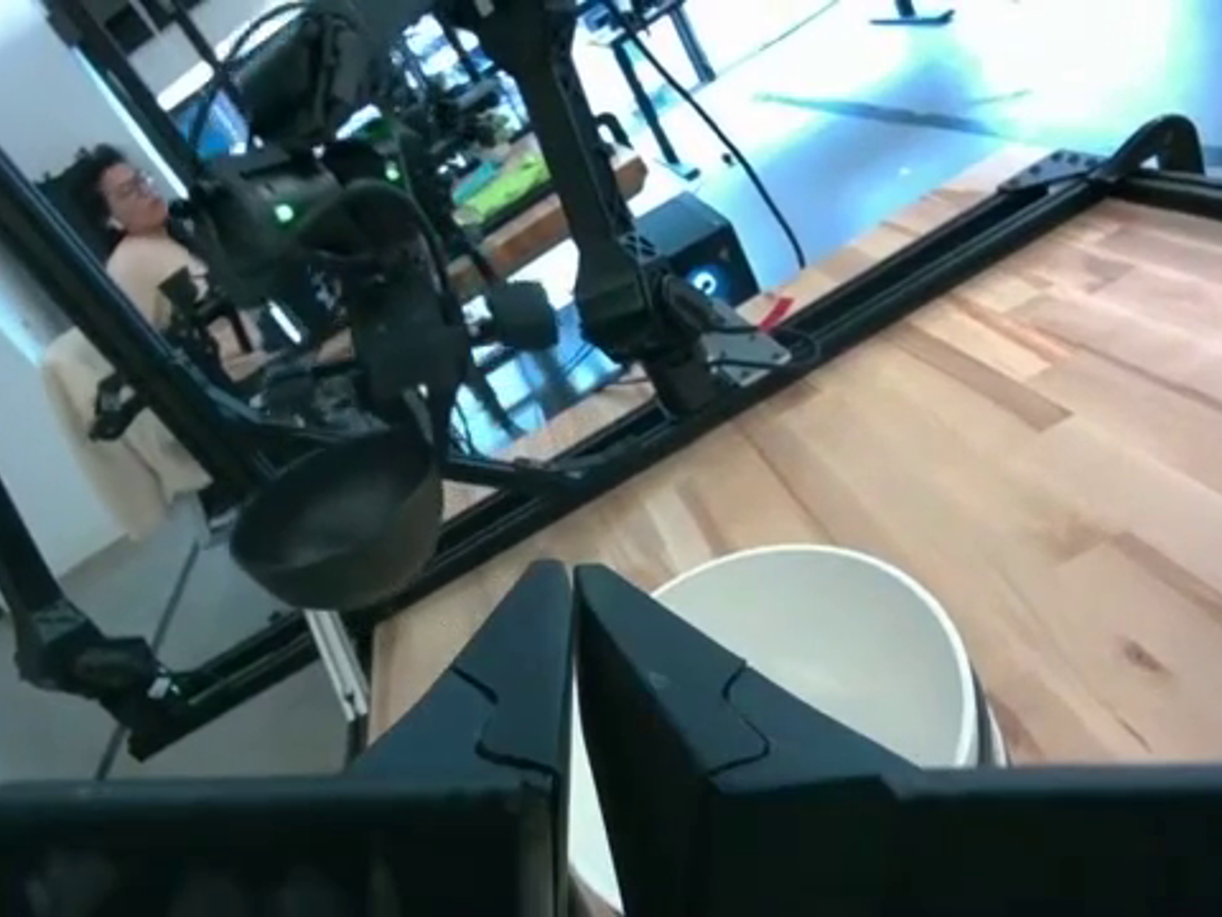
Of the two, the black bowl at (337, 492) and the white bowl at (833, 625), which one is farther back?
The black bowl
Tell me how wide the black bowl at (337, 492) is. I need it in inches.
5.6 in
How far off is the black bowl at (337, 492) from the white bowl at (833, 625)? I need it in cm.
38.2 cm
